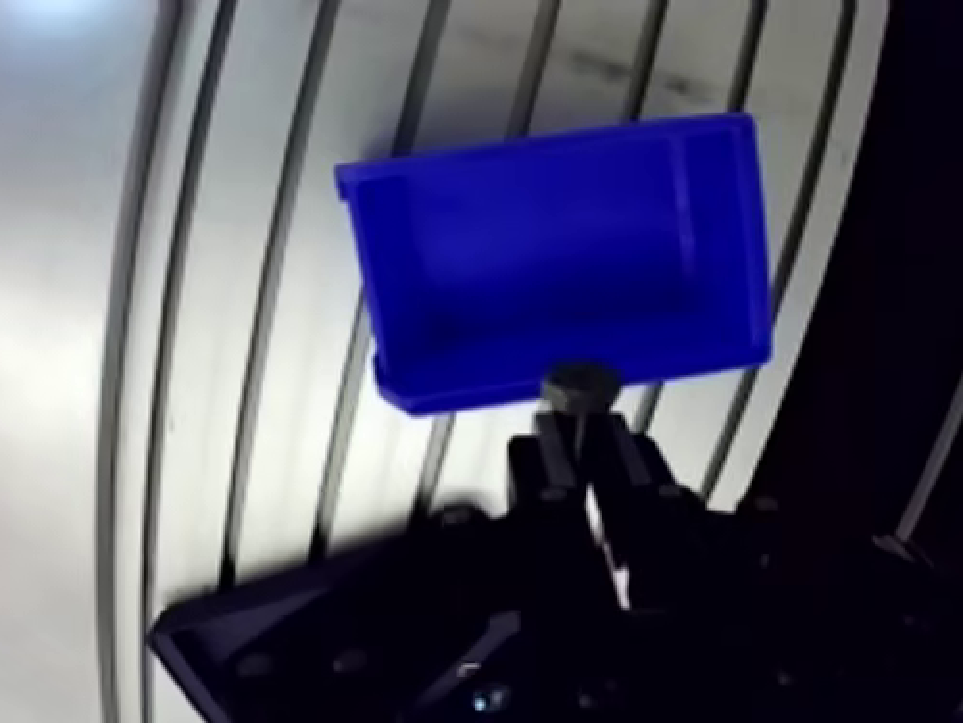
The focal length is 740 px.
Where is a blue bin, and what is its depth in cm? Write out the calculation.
Pixel: (562, 247)
Edges: (365, 292), (764, 235)
Apparent size = √((764 - 365)² + (292 - 235)²) = 403 px
Real size ≈ 17.0 cm
Distance from the camera = focal length × real size / apparent size = 740 × 17.0 / 403 = 31.2 cm
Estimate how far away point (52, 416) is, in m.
0.365
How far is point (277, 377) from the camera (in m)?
0.368
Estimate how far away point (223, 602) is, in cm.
39.4
